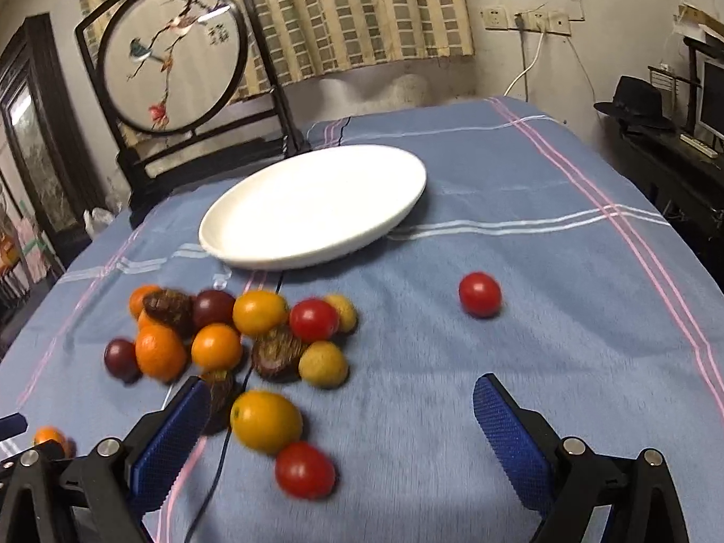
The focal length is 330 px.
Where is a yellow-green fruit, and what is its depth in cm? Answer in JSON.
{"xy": [322, 366], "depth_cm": 18.6}
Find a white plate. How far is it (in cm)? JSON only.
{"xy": [313, 208], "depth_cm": 37.2}
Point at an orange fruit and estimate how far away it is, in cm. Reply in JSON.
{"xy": [160, 352], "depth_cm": 21.2}
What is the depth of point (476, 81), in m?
0.92
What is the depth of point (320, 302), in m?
0.20
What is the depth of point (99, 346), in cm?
28.4
